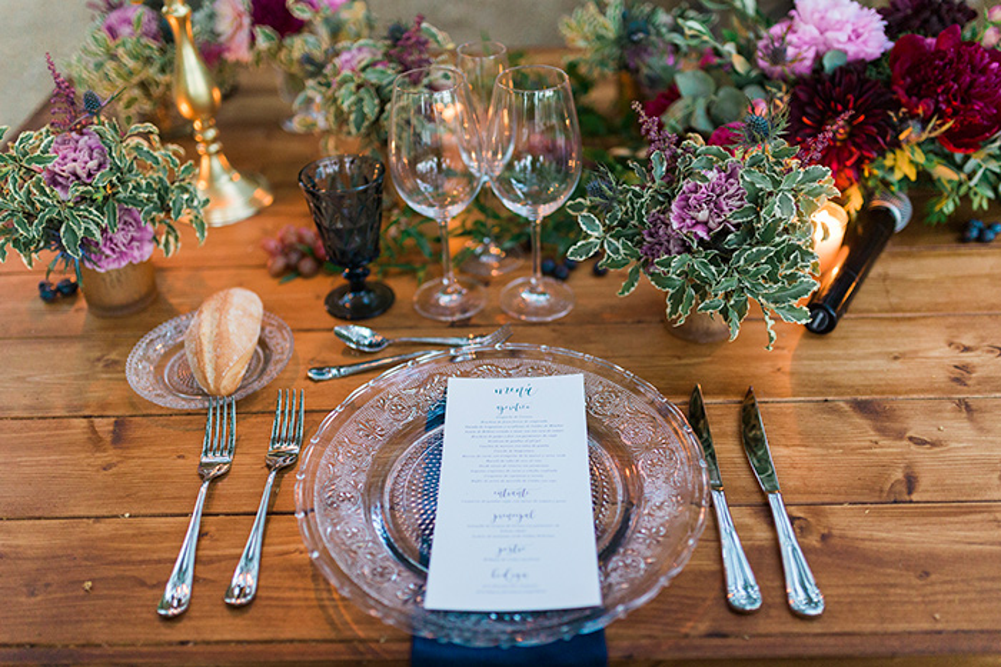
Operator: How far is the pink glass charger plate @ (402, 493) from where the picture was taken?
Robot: About 29.3 inches.
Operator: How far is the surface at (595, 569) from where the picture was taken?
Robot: About 26.4 inches.
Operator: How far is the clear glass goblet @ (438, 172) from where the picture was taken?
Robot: About 35.6 inches.
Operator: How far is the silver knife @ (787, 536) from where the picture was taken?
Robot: About 28.1 inches.
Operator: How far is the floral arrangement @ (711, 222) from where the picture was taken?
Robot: About 31.8 inches.
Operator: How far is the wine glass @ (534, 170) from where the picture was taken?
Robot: About 34.7 inches.
